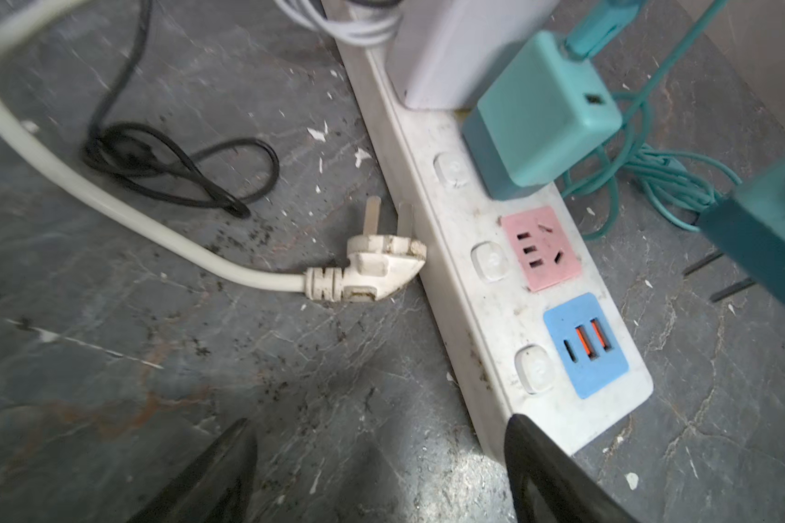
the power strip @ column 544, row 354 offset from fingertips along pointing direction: 31 mm.
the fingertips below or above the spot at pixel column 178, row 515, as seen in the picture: Above.
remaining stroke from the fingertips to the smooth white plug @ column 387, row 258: 47 mm.
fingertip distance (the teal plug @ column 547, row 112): 117 mm.
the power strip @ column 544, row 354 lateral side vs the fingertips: Right.
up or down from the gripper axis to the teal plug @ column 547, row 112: Up.
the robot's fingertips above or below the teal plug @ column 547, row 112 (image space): Below.
